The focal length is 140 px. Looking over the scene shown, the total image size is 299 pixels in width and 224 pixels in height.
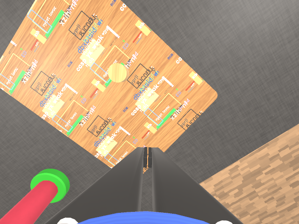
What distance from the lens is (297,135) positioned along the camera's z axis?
3.690 ft

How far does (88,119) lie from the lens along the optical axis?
0.339 metres

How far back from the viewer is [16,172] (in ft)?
1.218

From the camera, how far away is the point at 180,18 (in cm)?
29.1

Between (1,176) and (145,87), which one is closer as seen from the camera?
(145,87)

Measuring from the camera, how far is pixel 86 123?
1.119 feet

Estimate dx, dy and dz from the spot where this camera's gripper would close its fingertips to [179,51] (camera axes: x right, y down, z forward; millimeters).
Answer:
(65, -161, 197)

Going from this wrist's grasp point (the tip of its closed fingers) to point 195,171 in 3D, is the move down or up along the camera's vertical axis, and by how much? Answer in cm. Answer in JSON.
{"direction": "down", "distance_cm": 12.6}

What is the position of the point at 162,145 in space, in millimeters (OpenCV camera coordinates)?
(32, 83, 355)

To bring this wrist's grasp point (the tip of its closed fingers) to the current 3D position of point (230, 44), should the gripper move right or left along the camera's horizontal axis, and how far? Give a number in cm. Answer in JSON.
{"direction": "right", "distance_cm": 17.5}

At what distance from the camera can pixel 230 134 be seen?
349 mm

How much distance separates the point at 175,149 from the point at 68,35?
351 millimetres

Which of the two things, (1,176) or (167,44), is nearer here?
(167,44)

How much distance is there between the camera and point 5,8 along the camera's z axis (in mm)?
286

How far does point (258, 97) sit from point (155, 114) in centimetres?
24.2

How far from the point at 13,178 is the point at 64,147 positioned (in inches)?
6.77

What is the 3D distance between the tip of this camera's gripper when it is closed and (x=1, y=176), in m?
0.491

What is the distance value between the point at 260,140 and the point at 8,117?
0.613 m

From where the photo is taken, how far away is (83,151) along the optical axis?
0.358m

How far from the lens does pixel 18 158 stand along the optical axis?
36.2 centimetres

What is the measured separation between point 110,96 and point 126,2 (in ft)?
0.638

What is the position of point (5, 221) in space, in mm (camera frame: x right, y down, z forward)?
(-250, 191, 247)

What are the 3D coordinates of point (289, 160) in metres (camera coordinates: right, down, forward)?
(1.157, 0.400, 1.175)

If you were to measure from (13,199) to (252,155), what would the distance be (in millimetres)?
1447

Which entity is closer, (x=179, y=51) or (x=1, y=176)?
(x=179, y=51)
